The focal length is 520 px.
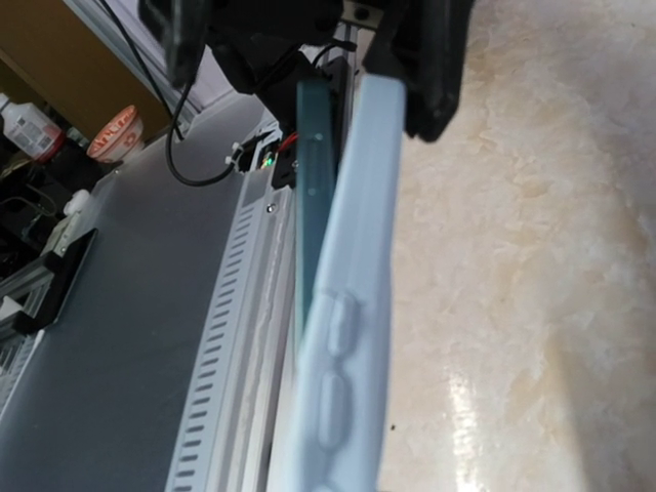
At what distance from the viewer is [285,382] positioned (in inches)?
12.90

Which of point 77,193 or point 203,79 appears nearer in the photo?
point 203,79

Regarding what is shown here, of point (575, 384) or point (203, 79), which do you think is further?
point (203, 79)

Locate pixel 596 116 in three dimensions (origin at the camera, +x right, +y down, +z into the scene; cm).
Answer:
(17.8, -8.5, 31.2)

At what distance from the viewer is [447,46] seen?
0.125 metres

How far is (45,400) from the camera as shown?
506mm

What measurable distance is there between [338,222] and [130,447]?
1.182 ft

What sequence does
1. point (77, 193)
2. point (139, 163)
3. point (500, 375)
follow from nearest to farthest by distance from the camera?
point (500, 375)
point (139, 163)
point (77, 193)

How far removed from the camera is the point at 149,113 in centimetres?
83.0

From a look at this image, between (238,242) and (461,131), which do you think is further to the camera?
(238,242)

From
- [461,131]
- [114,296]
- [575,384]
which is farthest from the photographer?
[114,296]

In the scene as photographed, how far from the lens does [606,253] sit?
25.1cm

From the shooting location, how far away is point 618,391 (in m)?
0.207

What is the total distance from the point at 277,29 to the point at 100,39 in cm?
61.8

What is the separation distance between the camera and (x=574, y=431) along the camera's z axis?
20.9 cm

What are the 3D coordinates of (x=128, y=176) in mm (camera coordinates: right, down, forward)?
(-306, -109, 791)

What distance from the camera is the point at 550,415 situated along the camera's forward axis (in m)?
0.219

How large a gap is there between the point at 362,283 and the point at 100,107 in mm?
1677

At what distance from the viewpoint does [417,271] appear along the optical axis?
32.3 cm

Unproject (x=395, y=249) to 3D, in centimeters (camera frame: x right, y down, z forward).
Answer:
(4.8, 0.2, 34.8)

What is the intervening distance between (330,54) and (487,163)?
32.4 centimetres

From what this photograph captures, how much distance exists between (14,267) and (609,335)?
3735mm

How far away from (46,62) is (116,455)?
1423 mm
